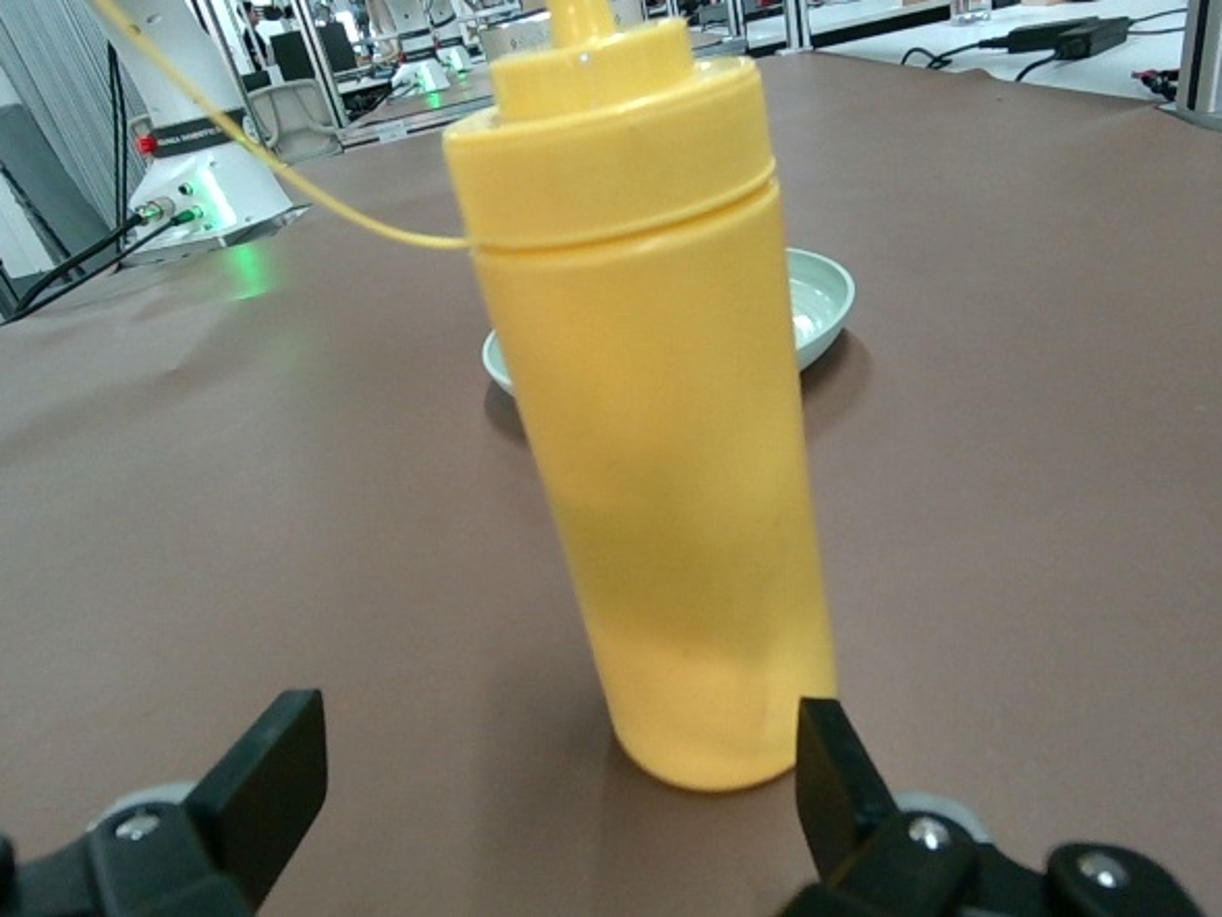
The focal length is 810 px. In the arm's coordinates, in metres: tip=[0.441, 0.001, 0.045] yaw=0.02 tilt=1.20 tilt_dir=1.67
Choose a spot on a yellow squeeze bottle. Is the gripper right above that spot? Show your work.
Yellow squeeze bottle: at (613, 179)
Where the gripper would land: (625, 875)
Offset right in the picture ≈ 0.032 m
Offset up in the picture ≈ 0.018 m
Picture right, in the arm's axes = (cos(yaw), sin(yaw)) = (cos(0.02), sin(0.02)) = (1.000, 0.020)
Picture up, in the arm's axes = (-sin(yaw), cos(yaw)) = (-0.020, 1.000)
Move = offset right · picture right + offset up · picture up = 0.032 · (1.000, 0.020) + 0.018 · (-0.020, 1.000) = (0.032, 0.019) m
New position = tip + move = (0.441, 0.001) + (0.032, 0.019) = (0.473, 0.020) m
Distance to move = √(0.032² + 0.019²) = 0.037 m
Lined up (within 0.02 m)? 0.037 ≥ 0.02, so no
